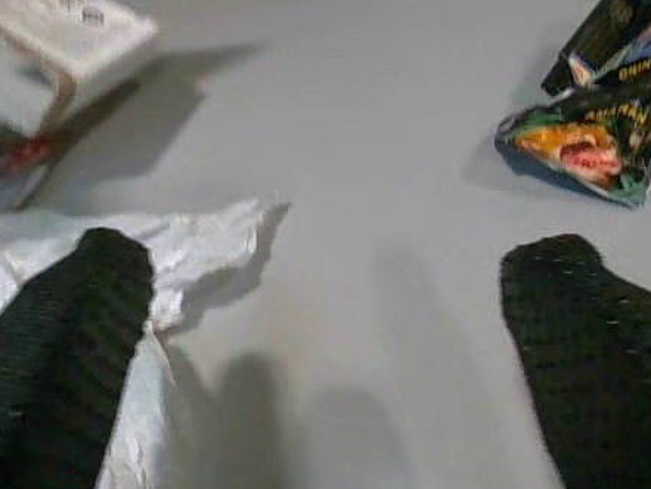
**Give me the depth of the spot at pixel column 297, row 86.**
0.249 m

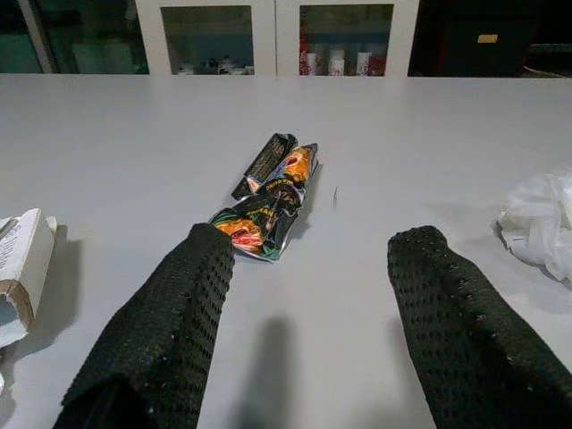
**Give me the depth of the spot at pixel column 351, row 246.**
0.199 m

